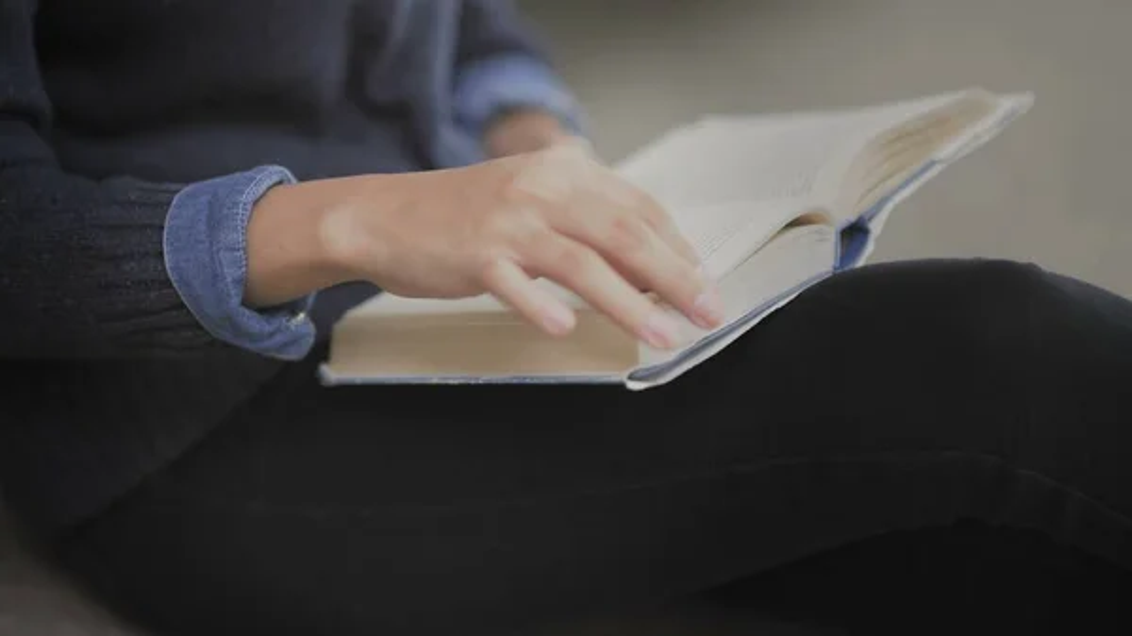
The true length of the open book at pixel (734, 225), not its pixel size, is 31 centimeters.
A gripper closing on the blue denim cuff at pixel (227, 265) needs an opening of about 7 centimeters.
